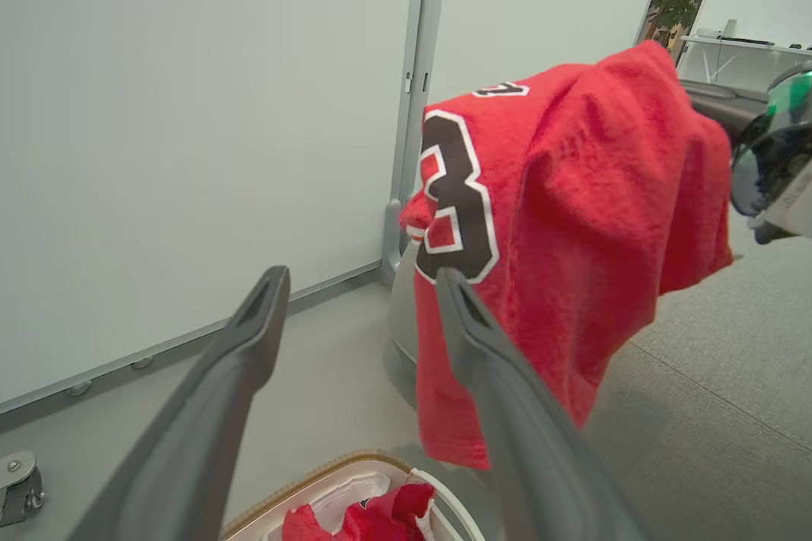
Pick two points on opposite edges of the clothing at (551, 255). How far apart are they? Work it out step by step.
Physical size ≈ 14.1 cm
Edge pixels: (416, 268), (726, 240)
Apparent size = √((726 − 416)² + (268 − 240)²) = 311 px
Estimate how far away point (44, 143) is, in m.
0.433
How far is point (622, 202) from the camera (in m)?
0.146
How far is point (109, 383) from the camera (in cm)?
66.4
